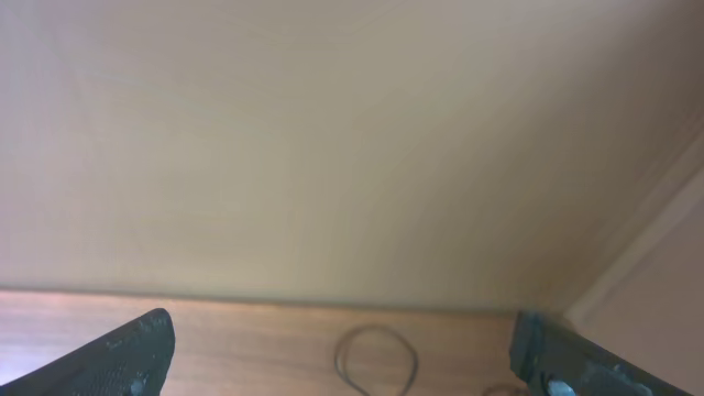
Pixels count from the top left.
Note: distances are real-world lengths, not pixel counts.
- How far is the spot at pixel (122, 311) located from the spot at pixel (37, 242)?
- 17 centimeters
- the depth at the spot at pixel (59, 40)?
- 35 centimeters
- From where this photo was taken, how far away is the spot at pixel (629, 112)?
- 40 centimeters
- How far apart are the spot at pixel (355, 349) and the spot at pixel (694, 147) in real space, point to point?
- 53 centimeters
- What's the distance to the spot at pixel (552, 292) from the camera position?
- 64 centimeters
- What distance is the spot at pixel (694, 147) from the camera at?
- 42 centimeters
